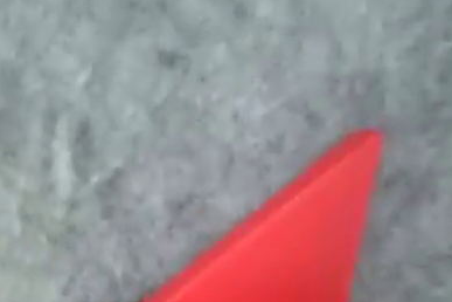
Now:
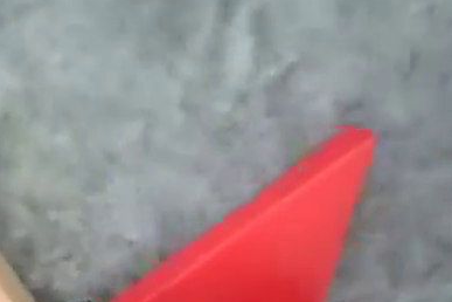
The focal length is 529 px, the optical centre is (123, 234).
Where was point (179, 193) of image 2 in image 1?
[31, 298]
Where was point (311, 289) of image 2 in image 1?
moved
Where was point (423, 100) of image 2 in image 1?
[246, 194]
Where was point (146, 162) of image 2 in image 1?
out of view
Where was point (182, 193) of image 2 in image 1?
[35, 298]
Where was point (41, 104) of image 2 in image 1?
out of view
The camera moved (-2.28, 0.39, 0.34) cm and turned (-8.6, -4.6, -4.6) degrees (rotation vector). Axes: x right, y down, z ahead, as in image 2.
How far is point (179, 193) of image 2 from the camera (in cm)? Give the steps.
Same point in image 1: (31, 298)
Lens distortion: small
Without the rotation = (31, 298) rotated by (8.6, 4.6, 4.6) degrees = (73, 212)
Shift in x = 73 − 179 = -106 px
Pixels from centre = 73 − 123 = -50 px
Depth = (focal length × move right − pixels from centre × move ahead) ÷ shift = (529 × (-2.28) − (-50) × 0.34) ÷ (-106) = (-1206.12 − (-17)) ÷ (-106) = -1189.12 ÷ (-106) = 11.2 cm
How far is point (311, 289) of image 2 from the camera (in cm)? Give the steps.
Same point in image 1: it moved, so can't triangulate
Depth by eye ≈ 11.0 cm
